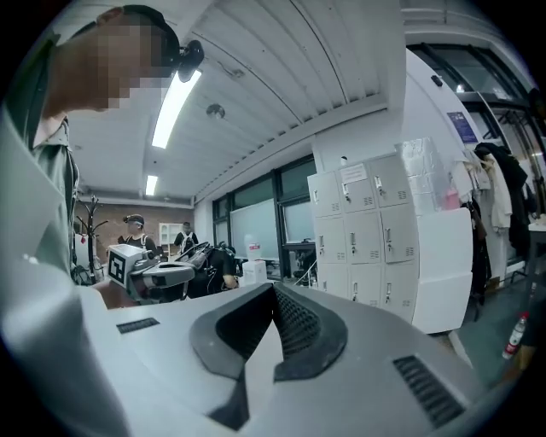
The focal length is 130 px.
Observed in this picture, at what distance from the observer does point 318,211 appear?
120.8cm

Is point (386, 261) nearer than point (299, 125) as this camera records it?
Yes

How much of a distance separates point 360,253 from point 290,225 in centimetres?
139.5

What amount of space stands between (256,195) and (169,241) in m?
3.097

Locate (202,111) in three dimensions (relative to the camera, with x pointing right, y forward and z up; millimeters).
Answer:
(-927, 1222, 1359)

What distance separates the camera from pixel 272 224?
8.189 ft

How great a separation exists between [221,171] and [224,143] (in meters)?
0.968

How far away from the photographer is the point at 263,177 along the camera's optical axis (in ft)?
8.873

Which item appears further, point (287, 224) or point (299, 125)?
point (287, 224)

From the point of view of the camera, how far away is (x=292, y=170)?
7.844 ft

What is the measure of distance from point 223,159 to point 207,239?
2.434 meters

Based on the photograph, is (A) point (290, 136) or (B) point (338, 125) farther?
(A) point (290, 136)

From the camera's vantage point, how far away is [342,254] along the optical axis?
3.424 feet

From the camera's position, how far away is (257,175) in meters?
2.673

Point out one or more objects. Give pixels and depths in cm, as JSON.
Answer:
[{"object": "lockers", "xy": [367, 231], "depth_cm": 92.9}]

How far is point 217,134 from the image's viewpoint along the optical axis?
1.694 metres

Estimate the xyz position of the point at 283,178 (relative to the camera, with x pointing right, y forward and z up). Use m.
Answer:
(0.160, 2.511, 0.793)

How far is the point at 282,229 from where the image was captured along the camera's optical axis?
2301mm
